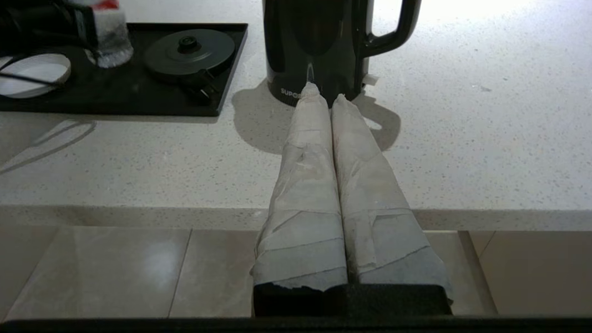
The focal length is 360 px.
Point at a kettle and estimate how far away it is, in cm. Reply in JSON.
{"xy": [319, 17], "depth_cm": 38.5}
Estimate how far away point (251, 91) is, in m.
0.50
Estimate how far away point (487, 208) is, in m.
0.35
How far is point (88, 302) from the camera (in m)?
1.12
